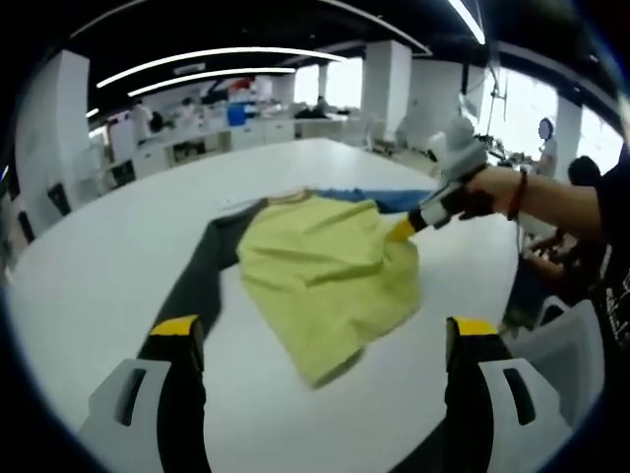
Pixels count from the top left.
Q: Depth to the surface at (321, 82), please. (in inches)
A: 195.8
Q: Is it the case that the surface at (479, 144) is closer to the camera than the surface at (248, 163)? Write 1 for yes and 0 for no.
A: 1
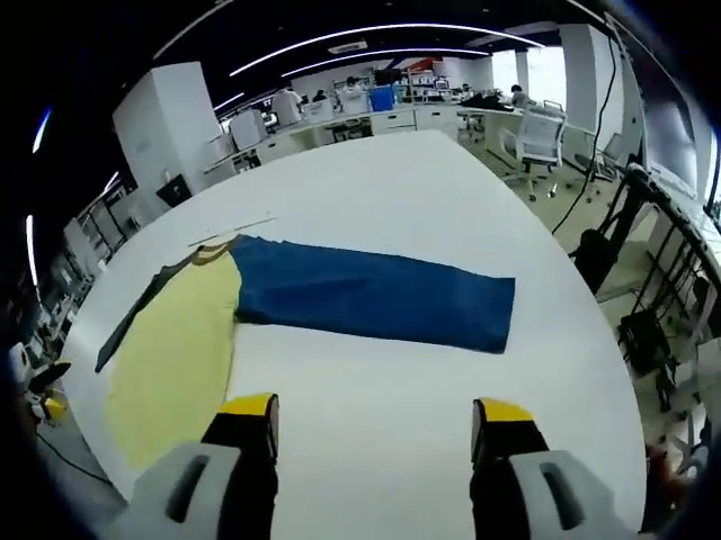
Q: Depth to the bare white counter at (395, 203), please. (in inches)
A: 15.3
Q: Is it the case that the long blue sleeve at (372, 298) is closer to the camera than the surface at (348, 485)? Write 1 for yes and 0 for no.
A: 0
